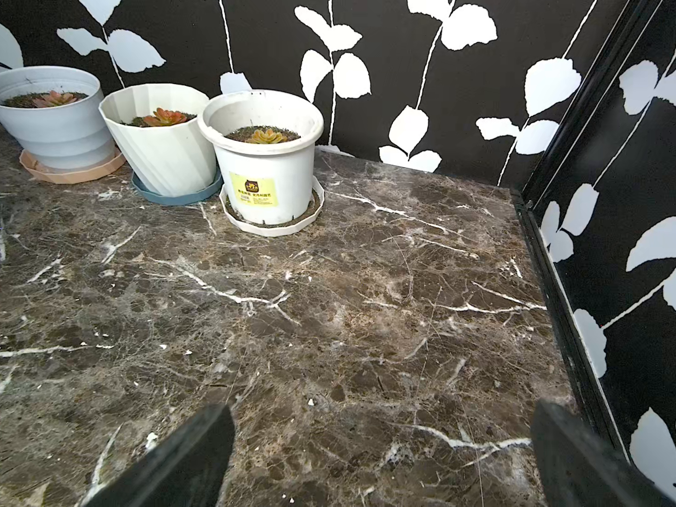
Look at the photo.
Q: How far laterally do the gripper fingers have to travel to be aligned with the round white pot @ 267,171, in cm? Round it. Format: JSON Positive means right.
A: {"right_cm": -15}
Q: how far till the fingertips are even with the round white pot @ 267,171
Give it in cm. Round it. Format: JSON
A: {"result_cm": 35}
